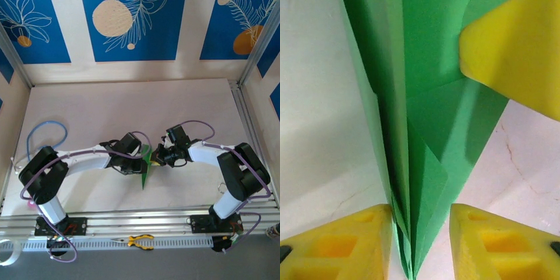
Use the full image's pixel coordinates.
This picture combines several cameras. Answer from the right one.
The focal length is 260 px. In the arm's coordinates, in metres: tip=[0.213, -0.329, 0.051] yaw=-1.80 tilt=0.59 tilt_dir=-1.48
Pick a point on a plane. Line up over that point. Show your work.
Plane: at (429, 80)
Going straight down, the gripper lands at: (420, 217)
Error right in the picture ≈ 0.007 m
Error up in the picture ≈ 0.048 m
Picture right, in the arm's axes = (cos(yaw), sin(yaw)) = (cos(-1.80), sin(-1.80)) = (-0.227, -0.974)
Picture up, in the arm's axes = (-sin(yaw), cos(yaw)) = (0.974, -0.227)
Move = error right * picture right + error up * picture up = 0.007 * (-0.227, -0.974) + 0.048 * (0.974, -0.227) = (0.045, -0.018) m
Target = tip + move = (0.213, -0.329) + (0.045, -0.018) = (0.258, -0.347) m
Distance to move = sqrt(0.045^2 + (-0.018)^2) = 0.048 m
Lined up before the move (within 0.02 m)? 0.048 >= 0.02, so no
